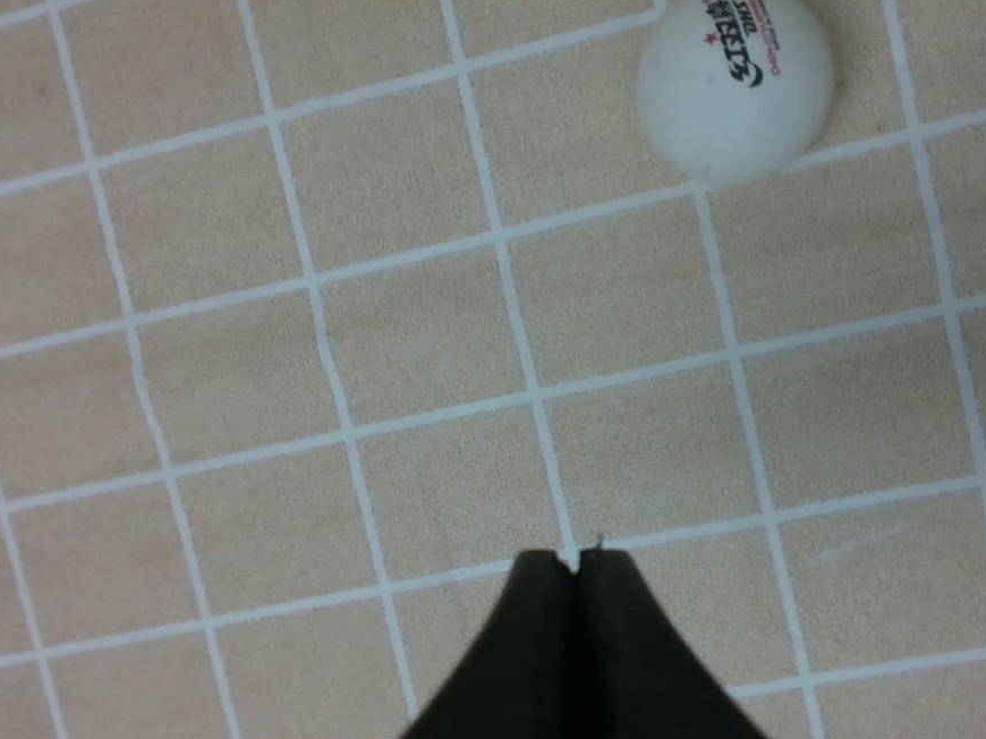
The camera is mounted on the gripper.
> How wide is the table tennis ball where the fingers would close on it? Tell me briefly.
For the table tennis ball, the width is 3.8 centimeters.
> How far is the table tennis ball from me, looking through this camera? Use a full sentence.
From the look of it, the table tennis ball is 19.3 centimeters from the camera.
